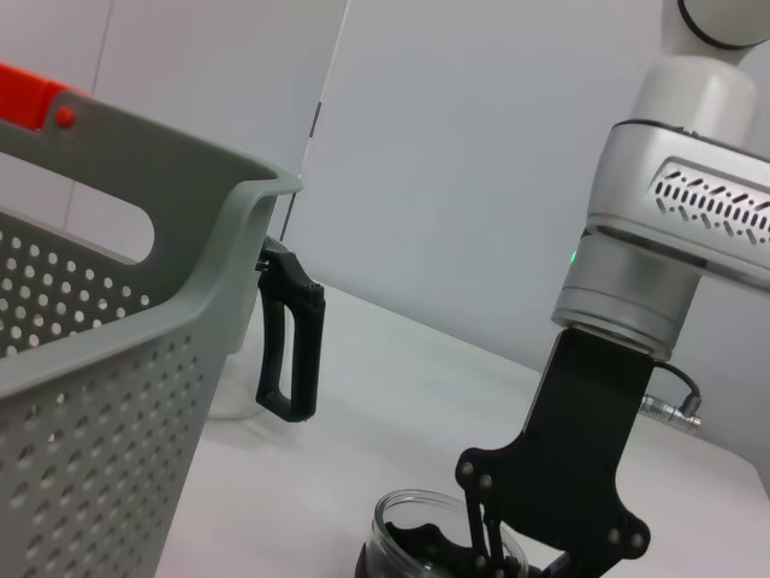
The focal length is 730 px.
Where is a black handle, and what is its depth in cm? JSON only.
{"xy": [284, 283], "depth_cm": 46.2}
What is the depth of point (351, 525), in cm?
42.4
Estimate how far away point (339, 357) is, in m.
0.68
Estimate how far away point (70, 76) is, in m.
0.51
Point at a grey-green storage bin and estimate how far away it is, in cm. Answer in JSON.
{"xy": [105, 403], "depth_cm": 19.7}
